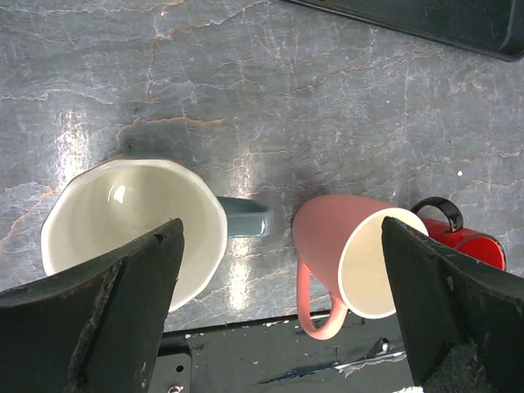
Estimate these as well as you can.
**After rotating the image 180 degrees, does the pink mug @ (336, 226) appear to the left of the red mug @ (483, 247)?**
no

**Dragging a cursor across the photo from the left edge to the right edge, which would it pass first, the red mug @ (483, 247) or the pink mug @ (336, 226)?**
the pink mug

